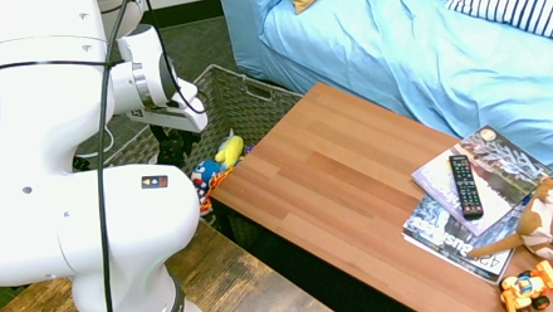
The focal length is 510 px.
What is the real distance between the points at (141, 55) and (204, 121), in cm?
22.3
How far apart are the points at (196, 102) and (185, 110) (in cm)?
3.5
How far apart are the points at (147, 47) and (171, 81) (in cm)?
8.8
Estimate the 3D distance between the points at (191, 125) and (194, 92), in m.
0.08
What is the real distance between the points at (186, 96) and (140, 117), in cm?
15.9
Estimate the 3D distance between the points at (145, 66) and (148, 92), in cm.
5.4
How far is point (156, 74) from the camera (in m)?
1.00
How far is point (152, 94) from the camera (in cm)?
100.6
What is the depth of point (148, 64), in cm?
100.3
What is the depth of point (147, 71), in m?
0.99
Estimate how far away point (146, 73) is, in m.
0.99
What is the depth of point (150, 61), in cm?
101.0
